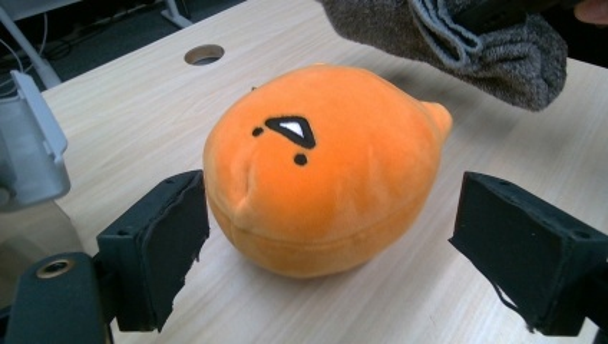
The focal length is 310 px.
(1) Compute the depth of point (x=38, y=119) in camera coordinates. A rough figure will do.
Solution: 13 cm
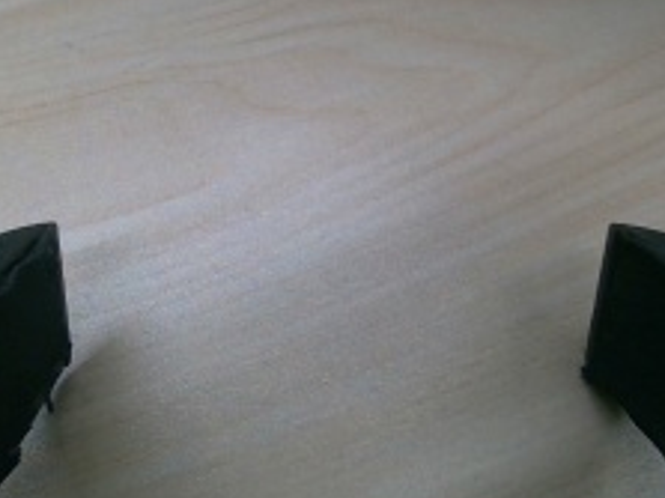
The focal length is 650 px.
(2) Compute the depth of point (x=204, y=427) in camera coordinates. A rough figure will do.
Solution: 10 cm
